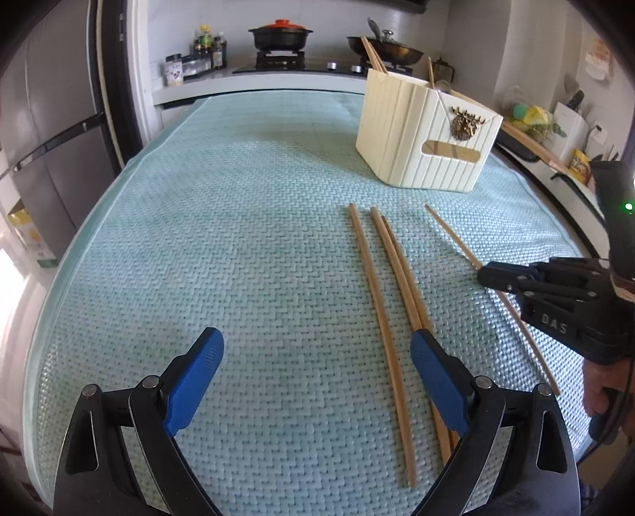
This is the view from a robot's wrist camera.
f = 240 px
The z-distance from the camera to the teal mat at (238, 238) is 7.7 inches.
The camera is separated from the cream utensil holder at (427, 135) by 8.5 inches.
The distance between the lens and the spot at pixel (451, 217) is 9.5 inches.
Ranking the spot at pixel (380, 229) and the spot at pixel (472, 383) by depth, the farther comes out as the spot at pixel (380, 229).
